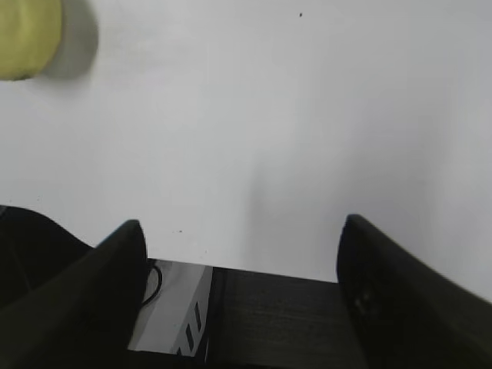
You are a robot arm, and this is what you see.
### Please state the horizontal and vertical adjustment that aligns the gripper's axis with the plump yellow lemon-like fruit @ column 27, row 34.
Go 0.118 metres to the left and 0.054 metres up.

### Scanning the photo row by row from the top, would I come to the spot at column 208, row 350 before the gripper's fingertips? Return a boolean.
False.

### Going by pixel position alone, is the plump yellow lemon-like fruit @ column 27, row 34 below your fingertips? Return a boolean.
False.

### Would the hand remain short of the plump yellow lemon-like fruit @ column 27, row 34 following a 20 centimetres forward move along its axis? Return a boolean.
false

